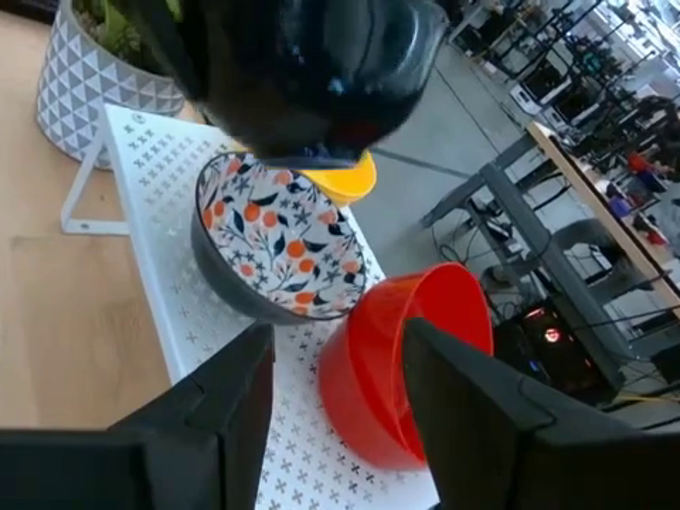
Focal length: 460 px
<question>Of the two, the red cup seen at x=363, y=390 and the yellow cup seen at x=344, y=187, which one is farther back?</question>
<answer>the yellow cup</answer>
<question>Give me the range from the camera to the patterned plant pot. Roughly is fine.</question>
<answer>0.39m</answer>
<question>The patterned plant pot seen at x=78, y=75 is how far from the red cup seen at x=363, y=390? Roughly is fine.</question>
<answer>0.35m</answer>
